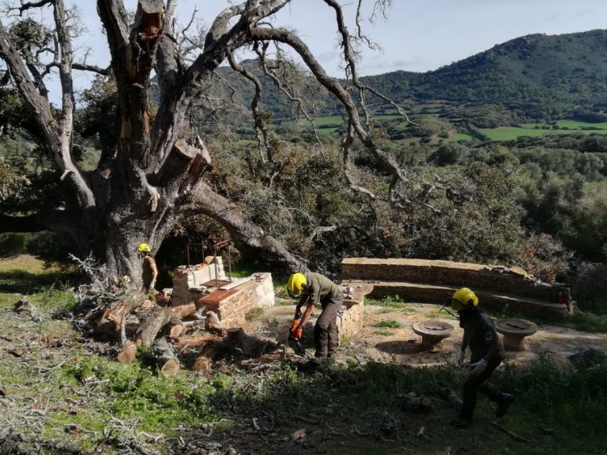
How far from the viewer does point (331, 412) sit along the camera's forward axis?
5768 mm

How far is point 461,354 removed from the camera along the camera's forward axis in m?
5.90

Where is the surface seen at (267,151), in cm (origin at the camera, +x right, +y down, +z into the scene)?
(-112, -236, 1646)

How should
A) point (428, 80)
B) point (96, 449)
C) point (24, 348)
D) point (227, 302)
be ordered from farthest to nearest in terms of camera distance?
1. point (428, 80)
2. point (227, 302)
3. point (24, 348)
4. point (96, 449)

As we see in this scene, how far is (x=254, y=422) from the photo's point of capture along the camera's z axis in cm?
538

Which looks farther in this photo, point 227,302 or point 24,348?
point 227,302

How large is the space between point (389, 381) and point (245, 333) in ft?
7.12

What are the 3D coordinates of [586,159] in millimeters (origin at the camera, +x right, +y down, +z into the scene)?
(16812, -4015, 31121)

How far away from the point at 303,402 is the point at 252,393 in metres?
0.58

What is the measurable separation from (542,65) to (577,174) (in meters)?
58.0

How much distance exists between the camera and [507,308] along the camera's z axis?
10.6 m

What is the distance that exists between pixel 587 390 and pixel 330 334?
3248 mm

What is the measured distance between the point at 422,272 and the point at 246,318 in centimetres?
426

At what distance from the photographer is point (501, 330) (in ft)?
25.7

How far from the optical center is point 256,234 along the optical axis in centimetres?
1206

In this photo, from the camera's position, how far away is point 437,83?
74.8 meters

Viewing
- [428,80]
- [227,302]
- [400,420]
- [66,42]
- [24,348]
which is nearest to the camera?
[400,420]

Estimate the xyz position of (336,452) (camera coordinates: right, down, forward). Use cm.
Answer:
(30, 207, 485)

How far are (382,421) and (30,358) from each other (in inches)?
175

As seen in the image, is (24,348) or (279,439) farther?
(24,348)

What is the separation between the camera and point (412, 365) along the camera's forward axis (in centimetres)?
751

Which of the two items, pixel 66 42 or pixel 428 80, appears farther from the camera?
pixel 428 80

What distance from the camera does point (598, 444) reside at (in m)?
5.19
